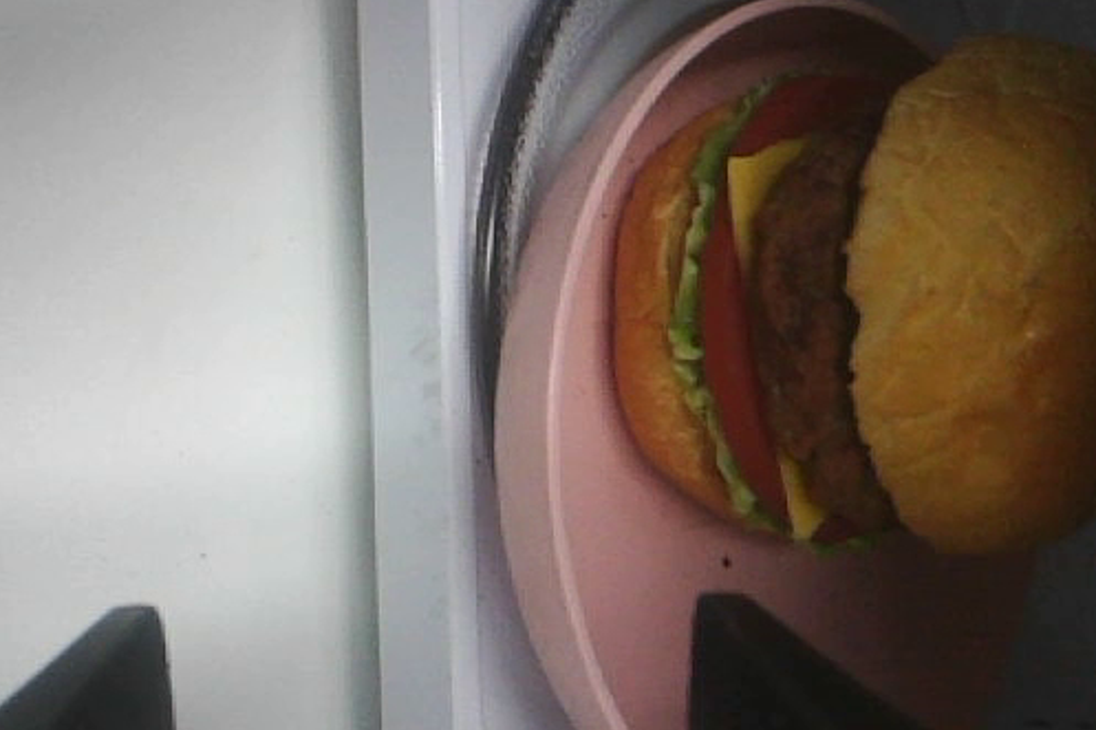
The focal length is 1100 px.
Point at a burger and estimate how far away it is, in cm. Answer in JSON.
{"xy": [872, 265], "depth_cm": 19.6}
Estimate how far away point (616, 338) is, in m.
0.243
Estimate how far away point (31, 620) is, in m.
0.229
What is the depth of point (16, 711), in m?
0.094
